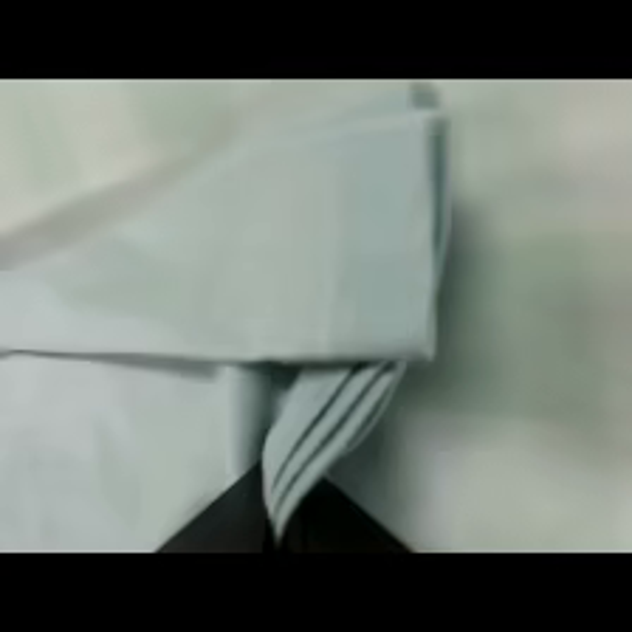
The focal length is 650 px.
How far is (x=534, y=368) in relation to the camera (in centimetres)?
14.9

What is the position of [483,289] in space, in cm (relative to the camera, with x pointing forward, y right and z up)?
(15.1, 4.9, 1.5)

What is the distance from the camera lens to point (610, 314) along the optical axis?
137mm

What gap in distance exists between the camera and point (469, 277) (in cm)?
15.2

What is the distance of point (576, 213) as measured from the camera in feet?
0.446

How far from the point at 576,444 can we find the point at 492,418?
19 millimetres

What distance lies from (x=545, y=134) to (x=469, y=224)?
2.4 cm

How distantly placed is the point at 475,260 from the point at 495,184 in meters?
0.017

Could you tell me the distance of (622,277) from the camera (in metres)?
0.134

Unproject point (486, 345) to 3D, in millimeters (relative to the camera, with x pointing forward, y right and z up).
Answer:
(154, 51, 1)

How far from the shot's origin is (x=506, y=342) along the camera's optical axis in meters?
0.151

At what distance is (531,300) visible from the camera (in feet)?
0.479

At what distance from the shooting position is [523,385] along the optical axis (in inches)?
5.94

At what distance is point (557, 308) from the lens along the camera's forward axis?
143mm

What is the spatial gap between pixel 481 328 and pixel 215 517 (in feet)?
0.249

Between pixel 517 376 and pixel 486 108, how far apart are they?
0.199ft

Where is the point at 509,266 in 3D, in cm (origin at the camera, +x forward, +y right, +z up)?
(14.7, 5.3, 1.9)

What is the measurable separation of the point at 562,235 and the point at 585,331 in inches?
0.84
